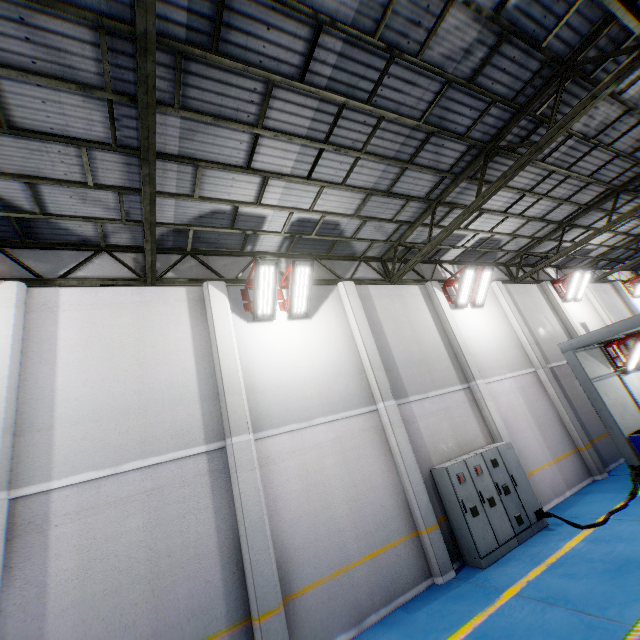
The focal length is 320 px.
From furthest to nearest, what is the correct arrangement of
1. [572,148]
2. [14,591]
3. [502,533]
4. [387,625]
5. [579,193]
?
[579,193] → [572,148] → [502,533] → [387,625] → [14,591]

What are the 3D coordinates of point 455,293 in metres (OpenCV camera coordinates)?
(5.37, -1.05, 12.69)

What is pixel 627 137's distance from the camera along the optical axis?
9242 millimetres

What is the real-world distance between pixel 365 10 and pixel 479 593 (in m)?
10.6

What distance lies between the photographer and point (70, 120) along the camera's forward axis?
514cm

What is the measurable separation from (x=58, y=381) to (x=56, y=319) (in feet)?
4.38

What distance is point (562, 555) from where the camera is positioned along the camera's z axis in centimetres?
695

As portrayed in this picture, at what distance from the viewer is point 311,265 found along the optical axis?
865cm

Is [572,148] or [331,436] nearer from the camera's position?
[331,436]

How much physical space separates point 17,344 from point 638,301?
97.7 ft

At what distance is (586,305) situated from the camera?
17062 millimetres

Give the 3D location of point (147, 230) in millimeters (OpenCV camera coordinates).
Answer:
(-3287, -1705, 6098)

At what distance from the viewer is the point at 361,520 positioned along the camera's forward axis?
24.0ft

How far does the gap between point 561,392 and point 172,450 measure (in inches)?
533

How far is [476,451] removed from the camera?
927cm

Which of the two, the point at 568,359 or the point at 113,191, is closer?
the point at 113,191

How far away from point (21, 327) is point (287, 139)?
249 inches

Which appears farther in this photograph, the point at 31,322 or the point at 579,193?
the point at 579,193

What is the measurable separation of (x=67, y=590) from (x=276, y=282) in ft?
22.1

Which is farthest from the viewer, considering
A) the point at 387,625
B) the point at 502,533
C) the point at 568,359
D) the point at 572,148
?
the point at 568,359

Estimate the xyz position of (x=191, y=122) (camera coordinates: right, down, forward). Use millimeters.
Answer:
(-2273, -3493, 5660)

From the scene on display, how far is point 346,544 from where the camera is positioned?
6.95 metres

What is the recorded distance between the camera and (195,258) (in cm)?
859
